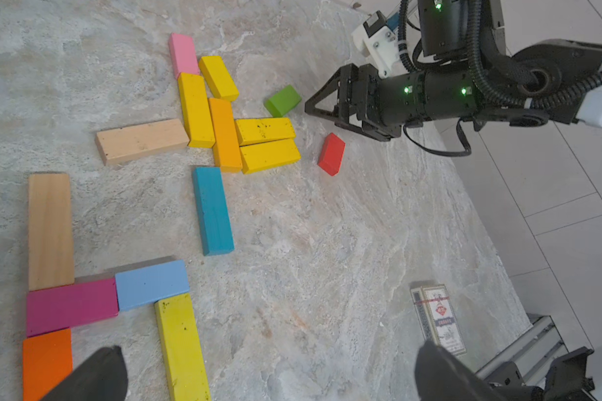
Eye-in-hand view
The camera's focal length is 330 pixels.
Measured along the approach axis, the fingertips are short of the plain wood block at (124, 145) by 23.4 cm.
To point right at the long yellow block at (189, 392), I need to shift 6.5 cm left and 17.5 cm down.
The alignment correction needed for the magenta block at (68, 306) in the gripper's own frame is 15.2 cm left and 10.7 cm down.
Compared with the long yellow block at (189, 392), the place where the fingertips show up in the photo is higher.
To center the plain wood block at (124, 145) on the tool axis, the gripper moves 14.4 cm left and 3.5 cm down.
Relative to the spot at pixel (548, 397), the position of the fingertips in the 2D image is higher.
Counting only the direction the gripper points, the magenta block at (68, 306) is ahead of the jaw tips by 11.4 cm.
